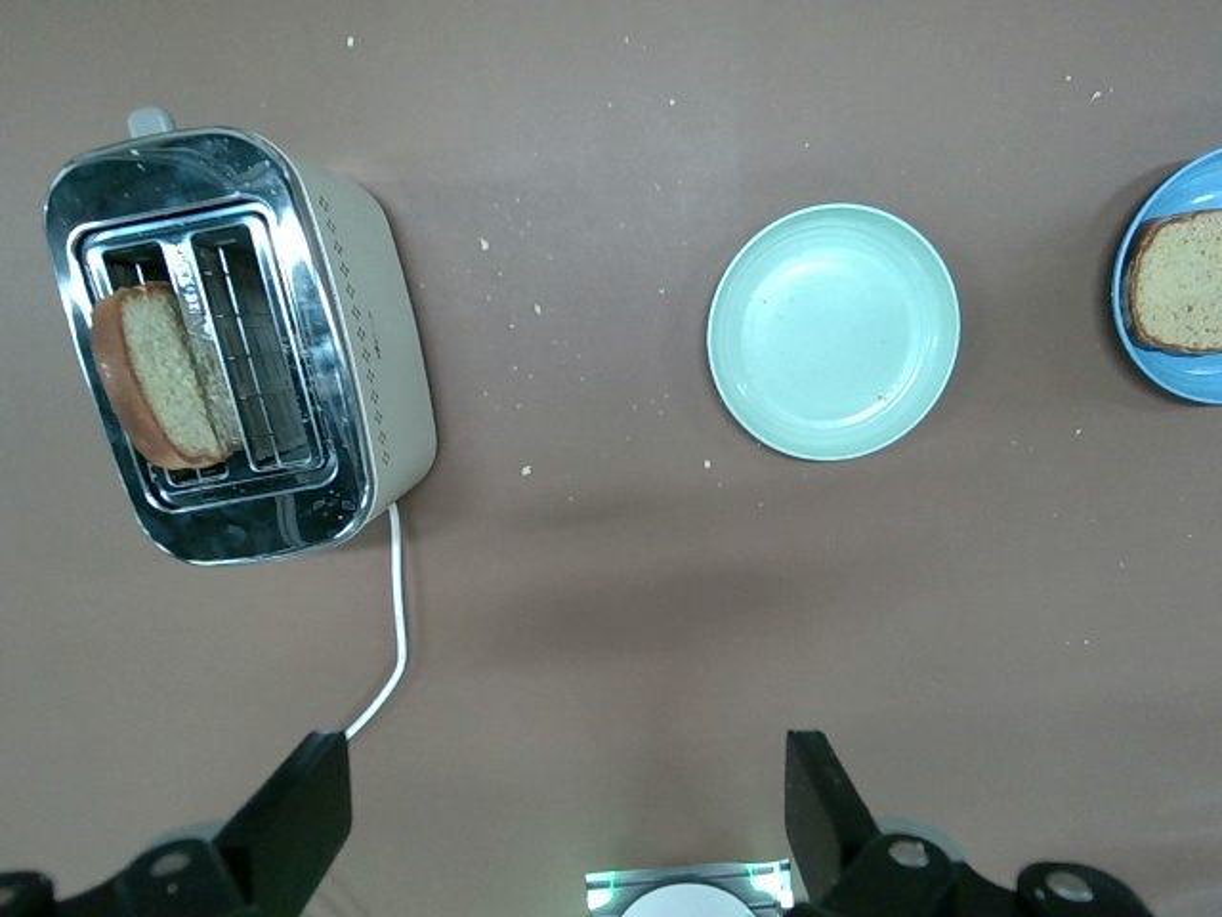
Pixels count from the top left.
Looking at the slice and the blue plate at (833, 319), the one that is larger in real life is the blue plate.
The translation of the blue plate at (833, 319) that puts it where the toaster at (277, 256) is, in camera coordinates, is 363mm left, 0mm up and 179mm back.
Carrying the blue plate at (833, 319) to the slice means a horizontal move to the left in the frame.
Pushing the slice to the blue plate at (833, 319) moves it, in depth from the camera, farther
